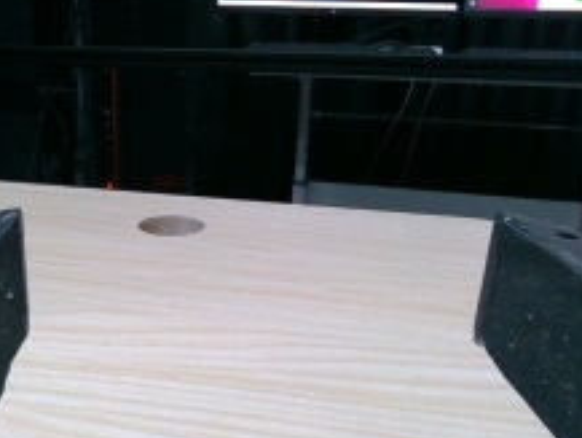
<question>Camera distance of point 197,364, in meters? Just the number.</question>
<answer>0.250</answer>
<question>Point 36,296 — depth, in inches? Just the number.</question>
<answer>11.8</answer>
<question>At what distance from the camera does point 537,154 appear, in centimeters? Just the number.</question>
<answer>187.4</answer>
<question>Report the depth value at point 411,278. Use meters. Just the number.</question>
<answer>0.360</answer>
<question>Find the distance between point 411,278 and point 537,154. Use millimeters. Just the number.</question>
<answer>1665</answer>
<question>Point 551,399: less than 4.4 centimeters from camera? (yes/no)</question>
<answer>no</answer>
